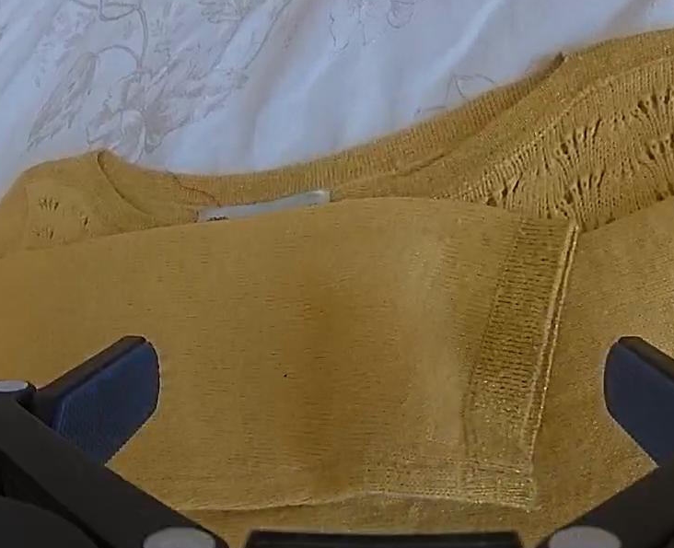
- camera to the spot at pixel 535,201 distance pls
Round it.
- 0.18 m
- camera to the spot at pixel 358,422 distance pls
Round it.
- 0.19 m
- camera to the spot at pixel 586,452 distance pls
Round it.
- 0.15 m
